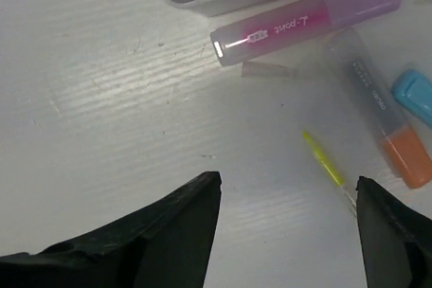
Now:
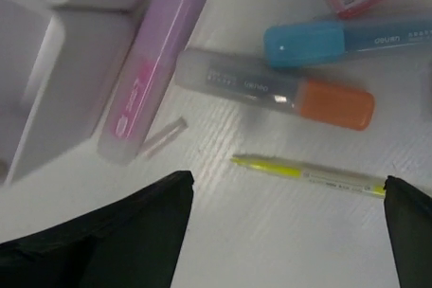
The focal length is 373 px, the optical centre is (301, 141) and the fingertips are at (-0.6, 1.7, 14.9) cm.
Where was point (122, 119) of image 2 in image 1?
[263, 32]
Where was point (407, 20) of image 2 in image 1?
out of view
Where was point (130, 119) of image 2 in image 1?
[268, 38]
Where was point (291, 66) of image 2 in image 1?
[406, 106]
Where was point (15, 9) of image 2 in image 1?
out of view
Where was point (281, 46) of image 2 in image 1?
[412, 87]
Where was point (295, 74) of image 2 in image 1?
[400, 113]
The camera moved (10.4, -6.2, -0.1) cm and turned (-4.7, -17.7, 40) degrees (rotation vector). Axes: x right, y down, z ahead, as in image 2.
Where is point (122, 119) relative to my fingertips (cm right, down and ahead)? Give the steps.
Same point in image 1: (263, 32)
Lens distortion: small
Without the rotation = (263, 32) rotated by (4.7, 17.7, -40) degrees = (297, 14)
Shift in x = 297 - 122 = 175 px
Pixels from centre = 297 - 301 = -4 px
Depth = (focal length × move right - pixels from centre × move ahead) / shift = (373 × 10.4 - (-4) × (-0.1)) / 175 = (3879.2 - 0.4) / 175 = 3878.8 / 175 = 22.2 cm
Right of the camera = (x - centre x) × depth / focal length = (122 - 301) × 22.2 / 373 = -10.7 cm
Down from the camera = (y - centre y) × depth / focal length = (119 - 141) × 22.2 / 373 = -1.3 cm
Offset = (right, down, depth) - fingertips = (-10.7, -1.3, 22.2) - (-0.6, 1.7, 14.9) = (-10.1, -3.0, 7.3) cm
Would closing now pinch that exact spot? no
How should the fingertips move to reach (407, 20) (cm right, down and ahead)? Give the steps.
Same point in image 1: out of view, so can't triangulate
Depth by eye ≈ 20.7 cm
Right of the camera = (x - centre x) × depth / focal length = (407 - 301) × 20.7 / 373 = 5.9 cm
Down from the camera = (y - centre y) × depth / focal length = (20 - 141) × 20.7 / 373 = -6.7 cm
Offset = (right, down, depth) - fingertips = (5.9, -6.7, 20.7) - (-0.6, 1.7, 14.9) = (6.5, -8.4, 5.8) cm
Would closing now pinch that exact spot? no
